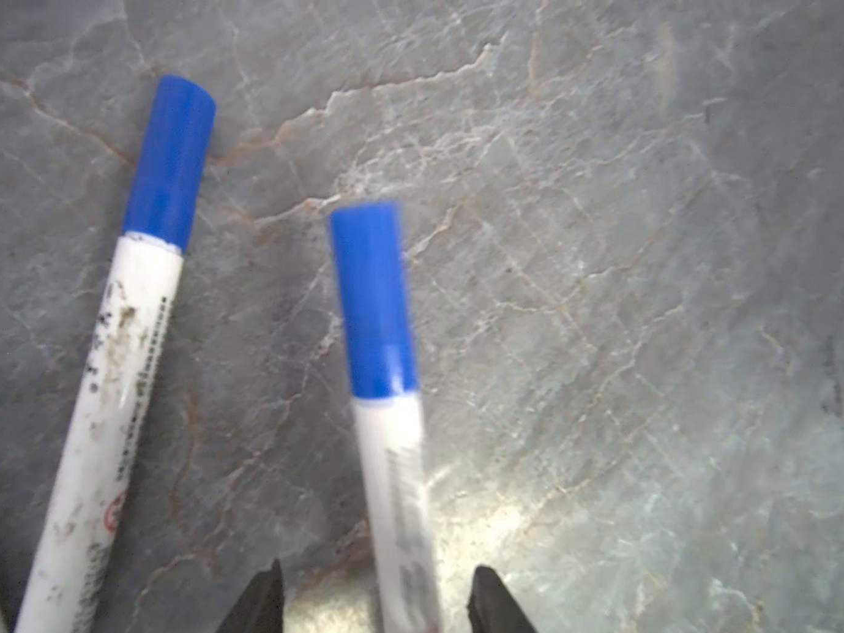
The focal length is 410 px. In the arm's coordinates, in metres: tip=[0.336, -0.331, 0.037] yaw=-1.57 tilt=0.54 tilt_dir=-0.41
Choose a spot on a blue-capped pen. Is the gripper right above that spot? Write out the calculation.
Blue-capped pen: pixel (397, 469)
Spot straight below the gripper: (345, 560)
Offset right in the picture ≈ 0.007 m
Offset up in the picture ≈ 0.028 m
Picture right, in the arm's axes = (cos(yaw), sin(yaw)) = (cos(-1.57), sin(-1.57)) = (0.001, -1.000)
Picture up, in the arm's axes = (-sin(yaw), cos(yaw)) = (1.000, 0.001)
Move = offset right × picture right + offset up × picture up = 0.007 × (0.001, -1.000) + 0.028 × (1.000, 0.001) = (0.028, -0.007) m
Goal = tip + move = (0.336, -0.331) + (0.028, -0.007) = (0.364, -0.338) m
Distance to move = √(0.028² + (-0.007)²) = 0.029 m
Lined up (within 0.02 m)? 0.029 ≥ 0.02, so no
